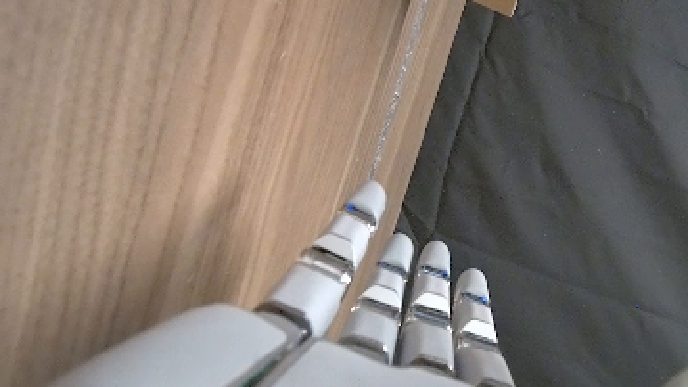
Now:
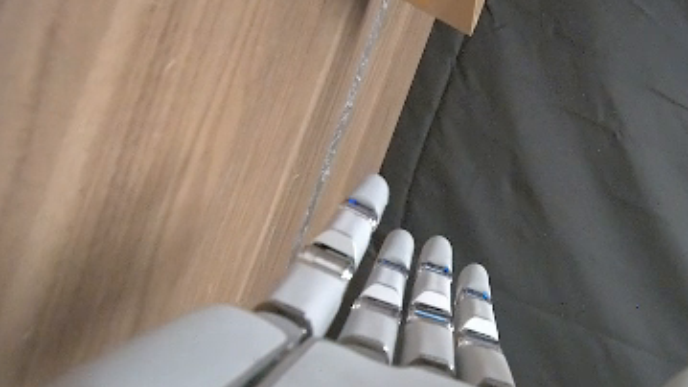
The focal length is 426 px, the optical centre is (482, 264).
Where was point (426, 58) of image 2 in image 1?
[455, 49]
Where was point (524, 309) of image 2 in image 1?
[557, 286]
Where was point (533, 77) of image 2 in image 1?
[559, 60]
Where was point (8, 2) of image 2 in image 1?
[200, 4]
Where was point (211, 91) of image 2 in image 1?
[306, 78]
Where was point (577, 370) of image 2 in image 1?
[613, 344]
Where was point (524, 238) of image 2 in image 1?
[556, 218]
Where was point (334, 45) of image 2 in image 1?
[387, 37]
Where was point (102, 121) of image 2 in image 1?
[241, 102]
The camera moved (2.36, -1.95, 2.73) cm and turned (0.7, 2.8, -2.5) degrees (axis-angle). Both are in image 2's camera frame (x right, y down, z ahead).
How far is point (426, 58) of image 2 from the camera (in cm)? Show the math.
Match in image 1: (455, 49)
Lens distortion: small, but non-square pixels can throw off triangulation
Depth ≈ 65.1 cm
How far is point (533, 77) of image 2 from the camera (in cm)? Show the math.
Match in image 1: (559, 60)
Lens distortion: small, but non-square pixels can throw off triangulation
Depth ≈ 67.4 cm
